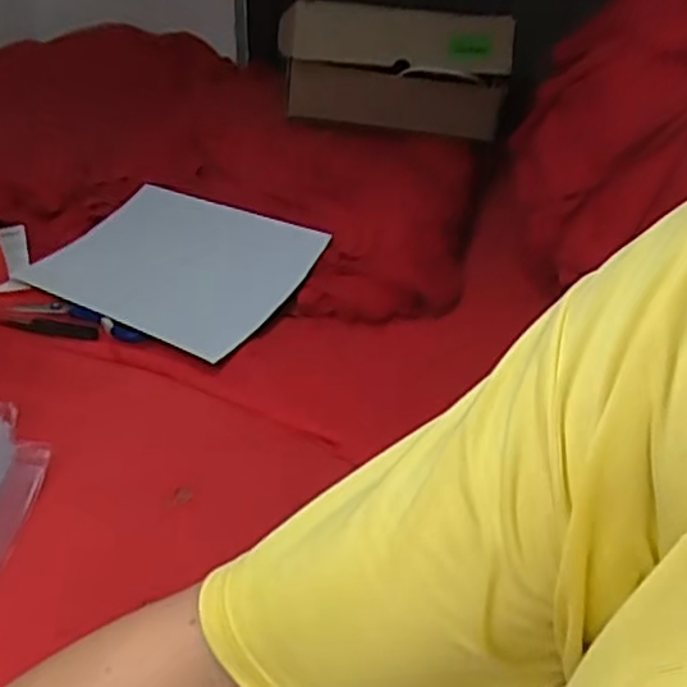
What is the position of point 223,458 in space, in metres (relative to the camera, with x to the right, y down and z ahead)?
(-0.093, 0.089, 0.622)

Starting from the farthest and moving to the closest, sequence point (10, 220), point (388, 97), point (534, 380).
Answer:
point (388, 97) → point (10, 220) → point (534, 380)

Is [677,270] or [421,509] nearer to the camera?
[677,270]

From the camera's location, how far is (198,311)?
0.921 m

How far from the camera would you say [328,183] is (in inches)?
33.71

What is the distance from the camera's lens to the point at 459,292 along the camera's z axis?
82.7 centimetres

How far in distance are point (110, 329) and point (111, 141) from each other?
433mm

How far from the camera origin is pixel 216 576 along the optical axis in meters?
0.301

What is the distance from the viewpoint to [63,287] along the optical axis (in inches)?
34.02

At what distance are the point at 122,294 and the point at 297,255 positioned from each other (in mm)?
206

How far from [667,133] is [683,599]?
59.4cm

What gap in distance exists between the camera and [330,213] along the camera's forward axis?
0.837 meters

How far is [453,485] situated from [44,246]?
74.7 cm

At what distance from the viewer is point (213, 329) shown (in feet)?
3.081

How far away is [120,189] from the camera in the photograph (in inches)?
36.15

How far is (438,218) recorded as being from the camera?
84.8 cm

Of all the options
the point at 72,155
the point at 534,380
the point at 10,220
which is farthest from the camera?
the point at 72,155

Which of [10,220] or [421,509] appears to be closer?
[421,509]

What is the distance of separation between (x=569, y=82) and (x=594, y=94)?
4.1 cm

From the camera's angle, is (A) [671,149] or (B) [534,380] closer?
(B) [534,380]

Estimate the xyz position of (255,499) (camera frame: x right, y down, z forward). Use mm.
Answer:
(-66, 117, 599)

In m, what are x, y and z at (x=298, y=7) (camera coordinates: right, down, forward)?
(-0.049, -0.368, 0.880)

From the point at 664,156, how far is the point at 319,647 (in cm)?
59.0
